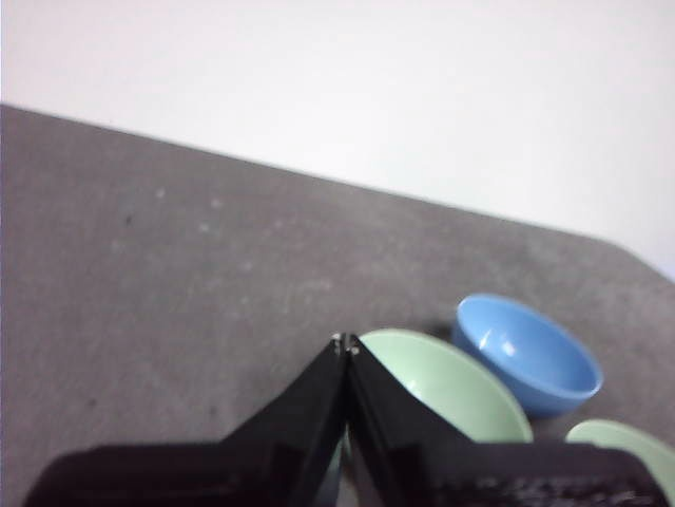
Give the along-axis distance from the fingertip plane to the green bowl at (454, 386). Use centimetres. 20.5 centimetres forward.
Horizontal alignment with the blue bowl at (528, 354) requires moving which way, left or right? I'm going with right.
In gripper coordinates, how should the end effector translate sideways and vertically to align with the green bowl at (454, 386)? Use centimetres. Shift 8.6 centimetres right and 15.9 centimetres down.
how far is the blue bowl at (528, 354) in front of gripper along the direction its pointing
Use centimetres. 31.5 centimetres along the approach axis.
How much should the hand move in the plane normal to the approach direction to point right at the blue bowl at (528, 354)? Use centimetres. The gripper should go 19.0 centimetres right and 19.9 centimetres down.
